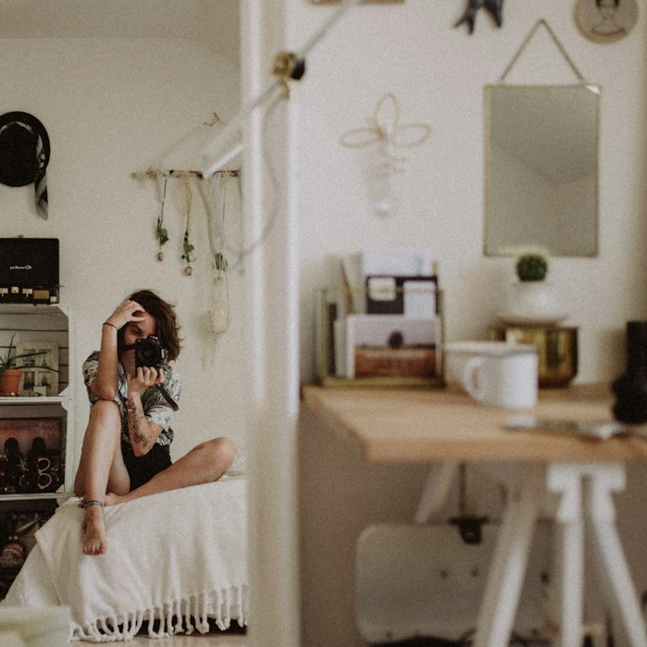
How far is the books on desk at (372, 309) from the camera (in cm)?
214.3
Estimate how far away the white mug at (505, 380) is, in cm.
172.0
